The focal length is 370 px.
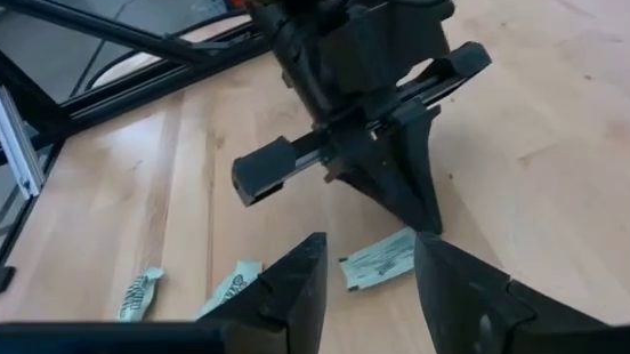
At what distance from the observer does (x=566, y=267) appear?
19.4cm

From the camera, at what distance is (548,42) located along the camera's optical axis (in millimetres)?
311

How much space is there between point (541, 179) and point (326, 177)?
0.141 metres

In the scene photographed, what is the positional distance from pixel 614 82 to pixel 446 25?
17.3cm

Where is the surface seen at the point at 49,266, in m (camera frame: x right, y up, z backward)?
(-0.248, -0.084, -0.353)

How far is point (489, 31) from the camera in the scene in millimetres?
351

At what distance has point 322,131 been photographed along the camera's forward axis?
0.219 meters

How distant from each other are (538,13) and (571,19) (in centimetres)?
3.2

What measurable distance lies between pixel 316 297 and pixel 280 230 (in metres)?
0.203

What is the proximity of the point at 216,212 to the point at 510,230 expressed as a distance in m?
0.229

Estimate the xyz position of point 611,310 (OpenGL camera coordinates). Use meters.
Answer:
(0.150, -0.067, -0.175)

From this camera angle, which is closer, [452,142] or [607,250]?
[607,250]

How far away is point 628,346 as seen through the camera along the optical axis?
0.116ft

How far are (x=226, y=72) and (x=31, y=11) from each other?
213 mm

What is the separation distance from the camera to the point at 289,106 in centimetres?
38.6

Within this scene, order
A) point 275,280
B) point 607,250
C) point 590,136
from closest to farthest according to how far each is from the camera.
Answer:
point 275,280
point 607,250
point 590,136

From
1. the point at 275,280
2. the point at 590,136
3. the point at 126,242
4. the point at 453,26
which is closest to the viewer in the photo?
the point at 275,280

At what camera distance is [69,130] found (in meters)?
0.522

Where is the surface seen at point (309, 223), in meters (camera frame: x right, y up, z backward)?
(-0.003, -0.035, -0.277)

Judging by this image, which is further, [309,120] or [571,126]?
[309,120]

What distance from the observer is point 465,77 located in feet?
0.772

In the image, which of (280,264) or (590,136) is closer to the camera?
(280,264)

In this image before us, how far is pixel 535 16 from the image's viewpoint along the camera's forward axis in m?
0.341
